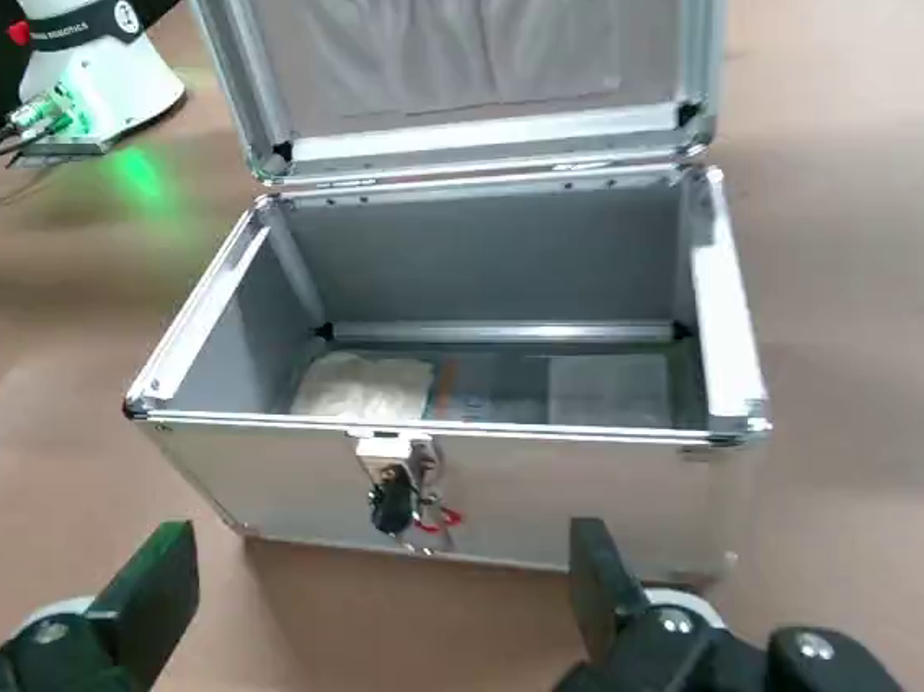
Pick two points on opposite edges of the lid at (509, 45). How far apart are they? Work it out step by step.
Real span ≈ 25.2 cm
Endpoints: (213, 45), (720, 45)
Span in the image = 720 - 213 = 507 px
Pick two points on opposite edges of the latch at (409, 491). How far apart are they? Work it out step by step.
Real span ≈ 2.9 cm
Endpoints: (370, 501), (440, 485)
Span in the image = √((440 - 370)² + (501 - 485)²) = 72 px
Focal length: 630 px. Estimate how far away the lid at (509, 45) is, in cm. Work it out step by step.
Depth = focal length × real span / span in the image = 630 × 25.2 / 507 = 31.3 cm
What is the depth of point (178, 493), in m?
0.375
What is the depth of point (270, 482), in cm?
27.7
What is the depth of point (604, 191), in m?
0.323
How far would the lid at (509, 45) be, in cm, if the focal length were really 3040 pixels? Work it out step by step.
Depth = focal length × real span / span in the image = 3040 × 25.2 / 507 = 151.1 cm
